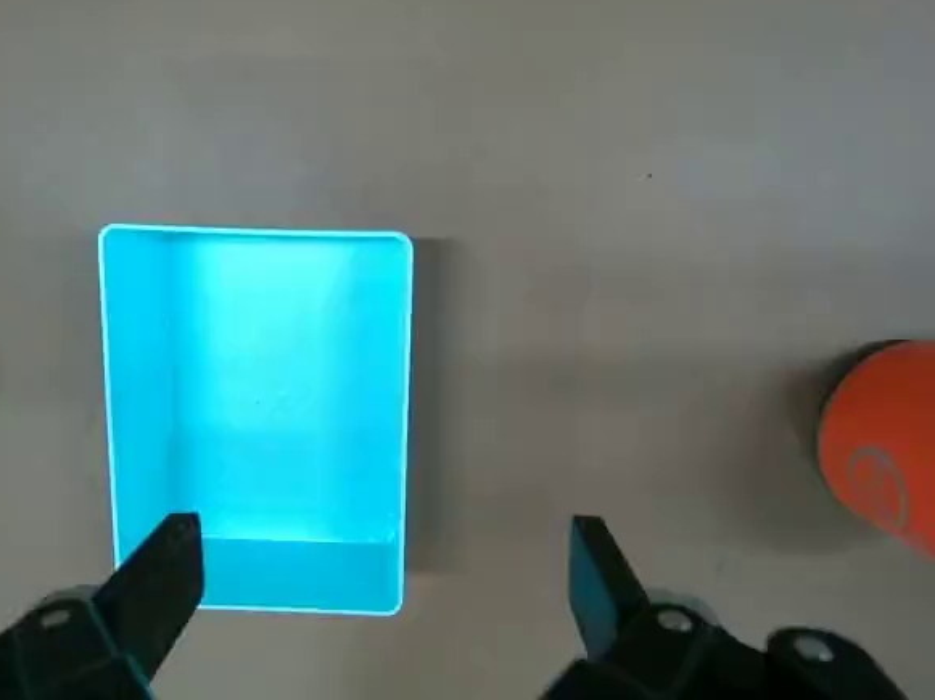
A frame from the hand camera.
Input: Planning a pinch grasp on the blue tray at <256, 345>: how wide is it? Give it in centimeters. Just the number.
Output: 25.7
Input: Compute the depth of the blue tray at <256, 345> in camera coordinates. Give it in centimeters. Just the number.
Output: 58.6
